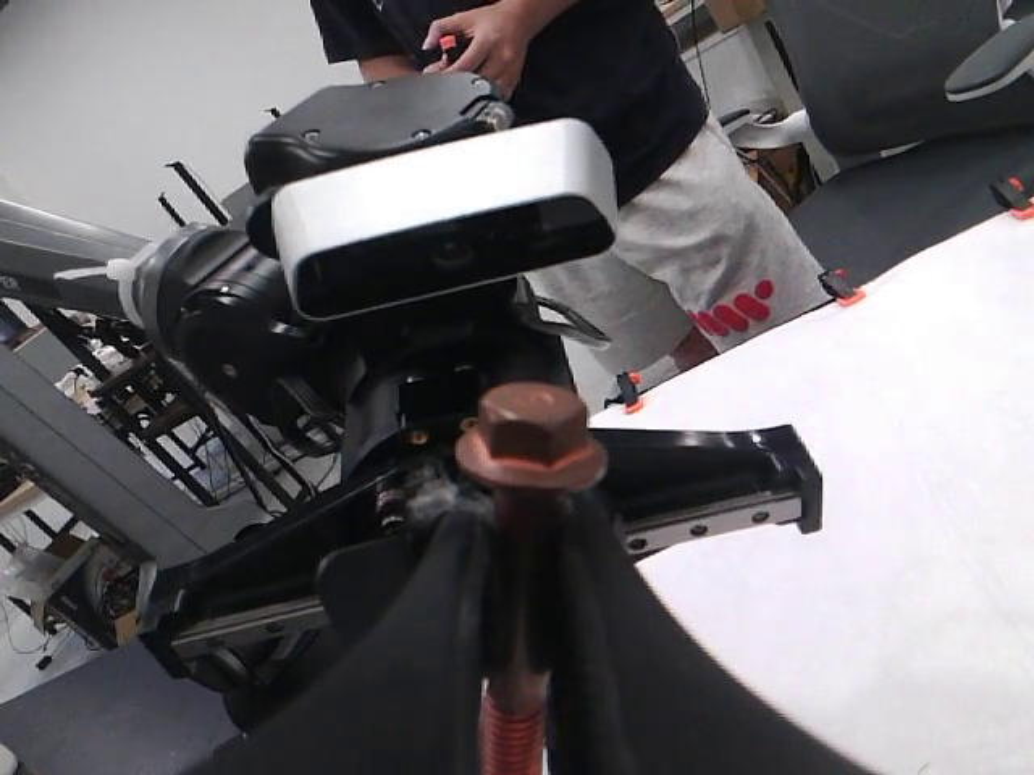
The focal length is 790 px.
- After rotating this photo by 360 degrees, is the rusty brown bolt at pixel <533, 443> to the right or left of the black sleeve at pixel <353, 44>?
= right
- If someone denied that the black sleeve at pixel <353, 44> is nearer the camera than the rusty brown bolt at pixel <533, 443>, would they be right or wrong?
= right
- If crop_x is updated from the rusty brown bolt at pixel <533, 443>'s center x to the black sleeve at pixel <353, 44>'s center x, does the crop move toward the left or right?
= left
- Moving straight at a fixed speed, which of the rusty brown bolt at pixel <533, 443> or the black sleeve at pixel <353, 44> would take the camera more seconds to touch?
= the black sleeve
